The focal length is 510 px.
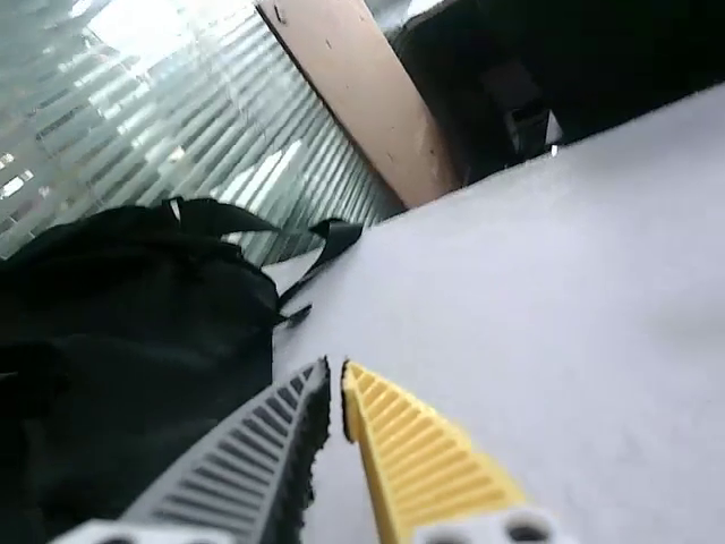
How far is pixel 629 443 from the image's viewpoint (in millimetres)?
248

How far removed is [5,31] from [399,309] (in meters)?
0.741

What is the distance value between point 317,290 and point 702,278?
381 mm

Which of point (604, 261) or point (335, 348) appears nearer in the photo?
point (604, 261)

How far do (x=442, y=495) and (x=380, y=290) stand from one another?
41.3 cm

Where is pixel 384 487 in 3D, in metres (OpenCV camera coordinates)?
(0.004, 0.038, 0.091)

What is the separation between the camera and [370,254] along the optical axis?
572mm

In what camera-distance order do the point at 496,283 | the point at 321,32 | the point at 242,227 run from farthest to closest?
the point at 321,32
the point at 242,227
the point at 496,283

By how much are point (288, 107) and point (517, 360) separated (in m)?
1.071

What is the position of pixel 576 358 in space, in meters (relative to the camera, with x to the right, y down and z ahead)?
(0.128, 0.050, 0.303)

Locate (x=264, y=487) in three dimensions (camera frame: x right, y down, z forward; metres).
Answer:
(-0.017, 0.037, 0.089)

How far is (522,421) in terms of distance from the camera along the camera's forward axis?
0.295 m

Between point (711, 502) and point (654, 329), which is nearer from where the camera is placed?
point (711, 502)

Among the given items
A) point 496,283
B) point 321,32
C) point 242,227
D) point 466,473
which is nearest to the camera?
point 466,473

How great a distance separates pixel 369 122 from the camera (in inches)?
60.43

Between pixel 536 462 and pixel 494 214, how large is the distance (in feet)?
0.849

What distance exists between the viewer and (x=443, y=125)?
1.980 meters

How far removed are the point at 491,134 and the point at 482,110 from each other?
11.4 cm

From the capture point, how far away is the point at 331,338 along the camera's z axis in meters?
0.487

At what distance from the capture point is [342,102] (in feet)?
4.674

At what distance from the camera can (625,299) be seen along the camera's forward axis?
1.024ft

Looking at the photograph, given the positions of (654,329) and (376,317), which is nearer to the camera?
(654,329)

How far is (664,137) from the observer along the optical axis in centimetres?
40.3
